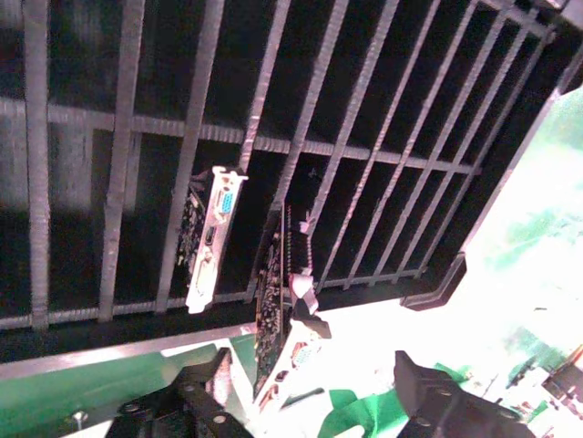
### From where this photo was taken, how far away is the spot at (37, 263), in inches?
8.4 inches

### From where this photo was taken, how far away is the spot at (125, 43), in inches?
7.0 inches

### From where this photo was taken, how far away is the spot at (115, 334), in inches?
10.0 inches

